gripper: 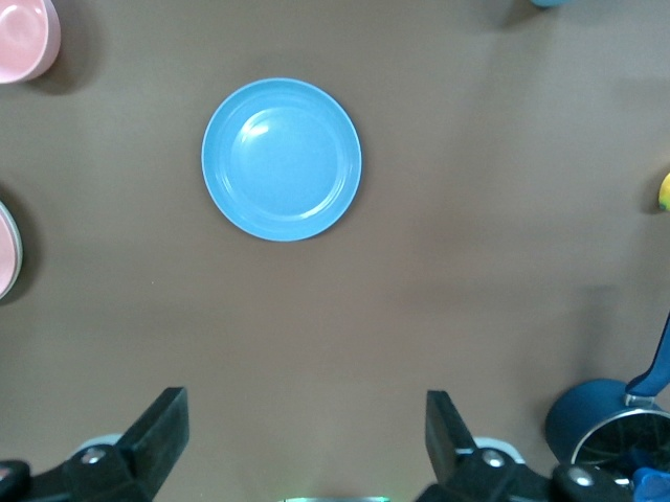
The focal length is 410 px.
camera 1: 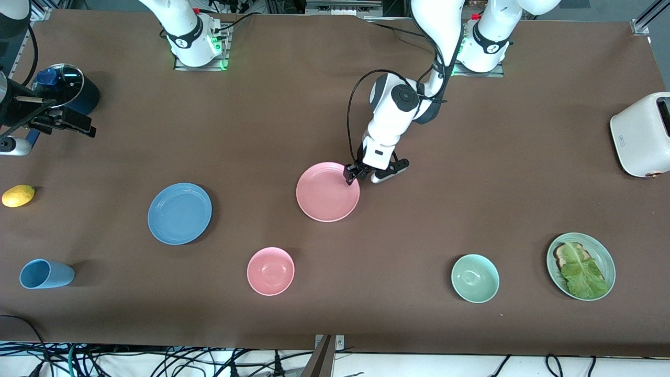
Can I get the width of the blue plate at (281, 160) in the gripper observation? 200 millimetres
